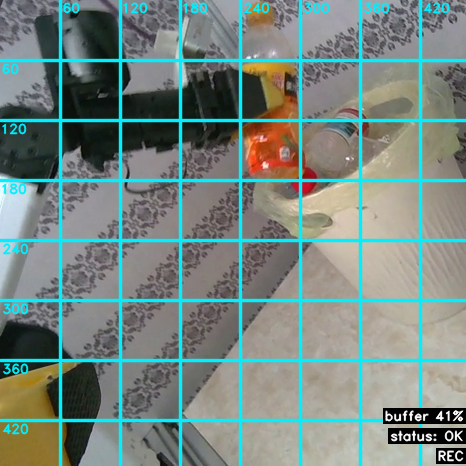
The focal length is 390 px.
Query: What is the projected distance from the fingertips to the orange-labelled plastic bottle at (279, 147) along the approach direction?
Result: 35.4 cm
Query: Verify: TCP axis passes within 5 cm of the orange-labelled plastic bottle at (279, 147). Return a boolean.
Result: true
